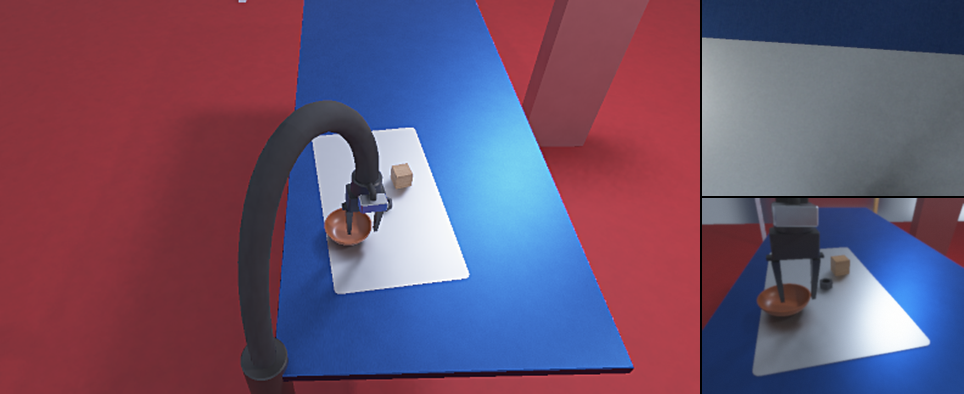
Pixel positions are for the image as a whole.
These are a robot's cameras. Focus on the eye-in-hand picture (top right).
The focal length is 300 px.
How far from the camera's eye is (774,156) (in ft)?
0.635

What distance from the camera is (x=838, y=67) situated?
0.199 metres

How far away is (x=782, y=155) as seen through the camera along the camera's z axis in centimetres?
19.3

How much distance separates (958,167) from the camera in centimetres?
18.1

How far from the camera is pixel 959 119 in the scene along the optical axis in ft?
0.610

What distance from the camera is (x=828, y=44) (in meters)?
0.204

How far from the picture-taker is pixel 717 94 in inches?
8.02
